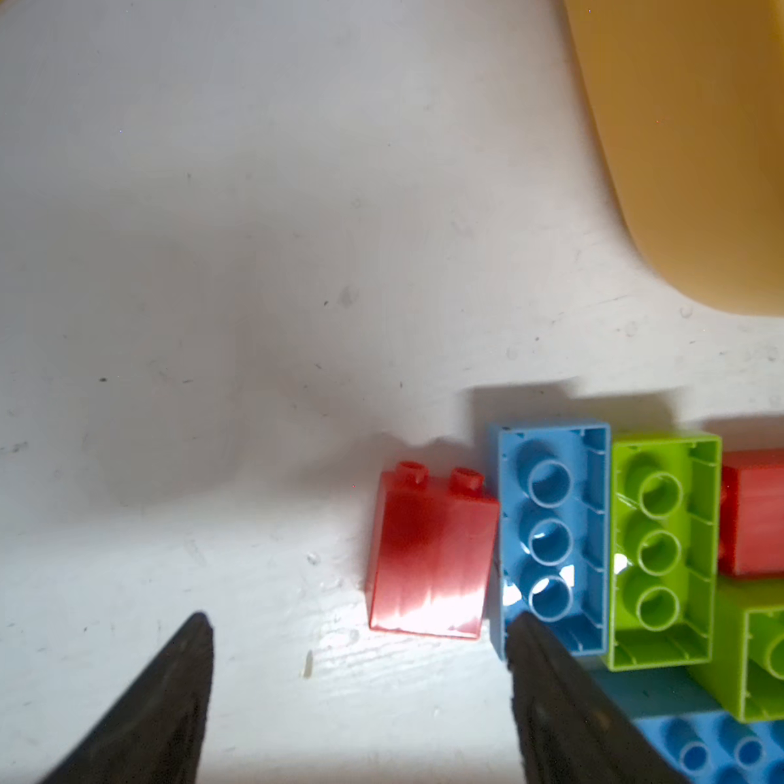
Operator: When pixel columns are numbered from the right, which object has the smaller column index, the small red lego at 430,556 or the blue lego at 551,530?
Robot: the blue lego
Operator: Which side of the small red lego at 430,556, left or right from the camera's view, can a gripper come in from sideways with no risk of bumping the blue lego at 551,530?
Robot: left
